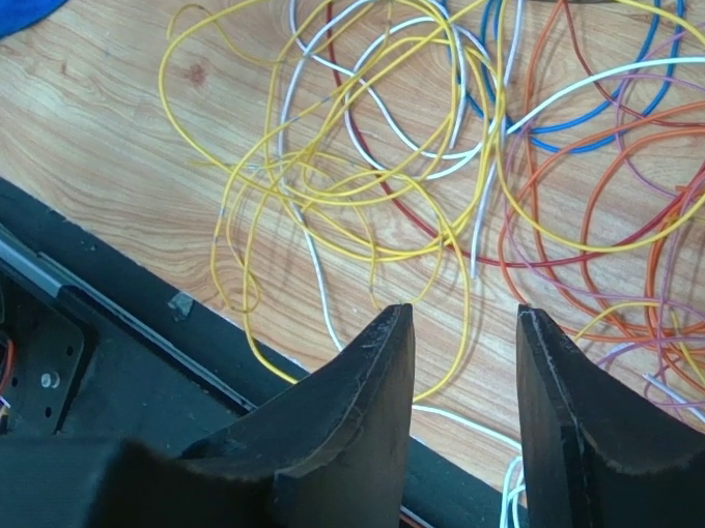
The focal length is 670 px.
Estimate depth: the spot at (28, 137). (Unit: metres)
Answer: From the viewpoint of this photo, the spot at (28, 137) is 0.500 m away.
Estimate depth: the spot at (649, 168). (Unit: metres)
Answer: From the viewpoint of this photo, the spot at (649, 168) is 0.243 m away.
Estimate depth: the spot at (368, 225). (Unit: metres)
Answer: From the viewpoint of this photo, the spot at (368, 225) is 0.321 m away.
Estimate depth: the spot at (613, 173). (Unit: metres)
Answer: From the viewpoint of this photo, the spot at (613, 173) is 0.251 m away.
Estimate depth: the spot at (286, 294). (Unit: metres)
Answer: From the viewpoint of this photo, the spot at (286, 294) is 0.348 m away.
